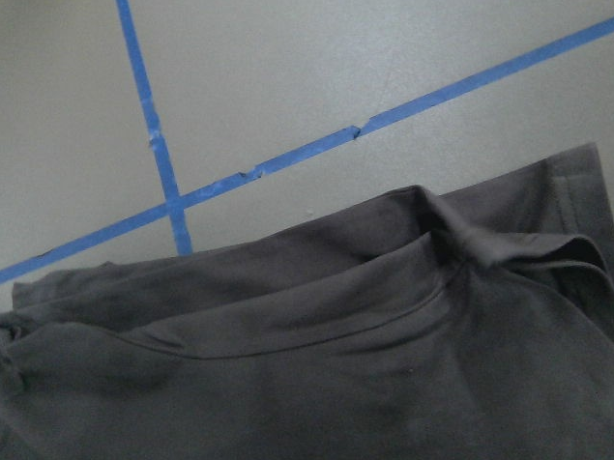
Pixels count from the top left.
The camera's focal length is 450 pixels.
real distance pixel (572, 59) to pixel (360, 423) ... 24.7 cm
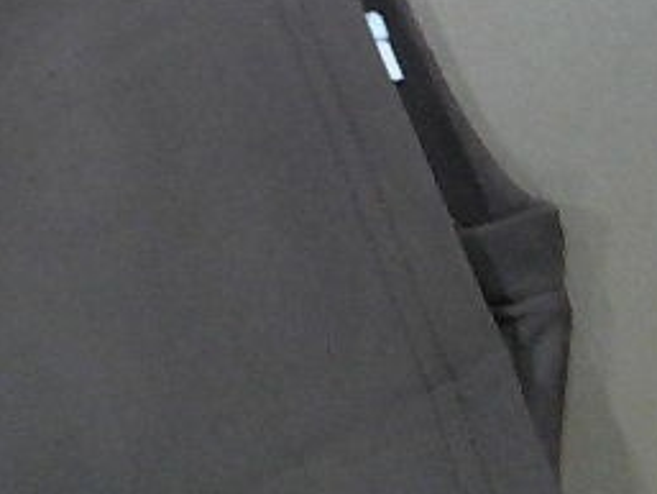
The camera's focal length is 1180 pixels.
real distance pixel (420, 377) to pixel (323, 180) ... 5.2 cm
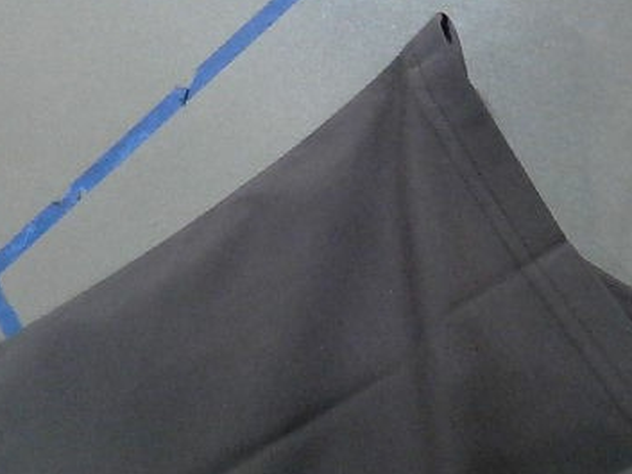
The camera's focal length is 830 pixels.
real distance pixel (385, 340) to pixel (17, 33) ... 25.5 cm
